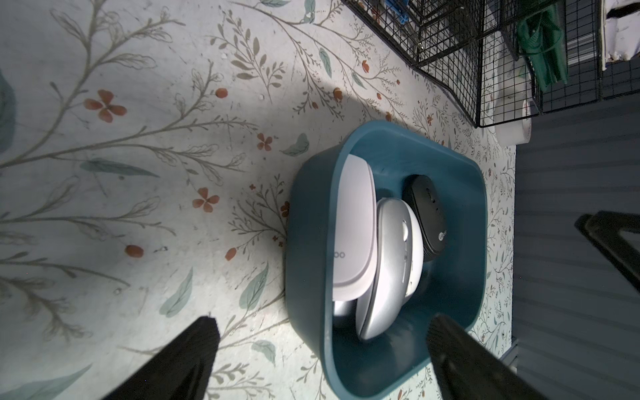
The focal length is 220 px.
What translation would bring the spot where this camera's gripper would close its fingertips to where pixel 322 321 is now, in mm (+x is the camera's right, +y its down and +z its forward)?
(2, 6, 16)

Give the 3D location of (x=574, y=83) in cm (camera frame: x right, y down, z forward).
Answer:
(63.9, -27.3, 55.8)

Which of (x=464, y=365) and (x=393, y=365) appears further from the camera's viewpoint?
(x=393, y=365)

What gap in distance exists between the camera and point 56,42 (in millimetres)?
100

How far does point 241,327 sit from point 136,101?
0.141m

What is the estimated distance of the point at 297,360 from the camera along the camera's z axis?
0.178 metres

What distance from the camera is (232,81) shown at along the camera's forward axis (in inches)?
5.81

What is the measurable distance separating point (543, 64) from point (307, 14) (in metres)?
0.314

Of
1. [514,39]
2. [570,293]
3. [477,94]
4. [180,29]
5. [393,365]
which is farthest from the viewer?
[570,293]

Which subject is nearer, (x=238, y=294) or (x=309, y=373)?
(x=238, y=294)

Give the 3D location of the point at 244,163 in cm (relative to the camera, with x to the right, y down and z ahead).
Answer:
(-5.0, -2.3, 15.3)

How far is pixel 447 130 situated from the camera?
345 mm

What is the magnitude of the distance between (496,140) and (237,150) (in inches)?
22.86

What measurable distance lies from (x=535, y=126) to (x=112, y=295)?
2.930 feet

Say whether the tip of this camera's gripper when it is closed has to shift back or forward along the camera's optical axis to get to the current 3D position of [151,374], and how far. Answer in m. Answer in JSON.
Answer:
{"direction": "back", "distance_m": 0.032}

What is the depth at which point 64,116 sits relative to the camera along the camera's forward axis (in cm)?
10.2

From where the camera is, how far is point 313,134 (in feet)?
0.618

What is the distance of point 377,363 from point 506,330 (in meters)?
0.595

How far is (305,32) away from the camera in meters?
0.183

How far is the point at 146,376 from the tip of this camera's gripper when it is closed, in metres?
0.059

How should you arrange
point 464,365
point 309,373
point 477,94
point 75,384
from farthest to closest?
point 477,94
point 309,373
point 75,384
point 464,365

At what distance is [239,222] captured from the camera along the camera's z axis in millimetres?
150

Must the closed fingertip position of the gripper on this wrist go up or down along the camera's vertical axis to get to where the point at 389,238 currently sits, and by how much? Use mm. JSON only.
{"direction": "up", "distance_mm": 23}

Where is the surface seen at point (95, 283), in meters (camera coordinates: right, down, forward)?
(-0.108, 0.038, 0.108)

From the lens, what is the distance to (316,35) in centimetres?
19.0

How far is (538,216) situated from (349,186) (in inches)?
28.37
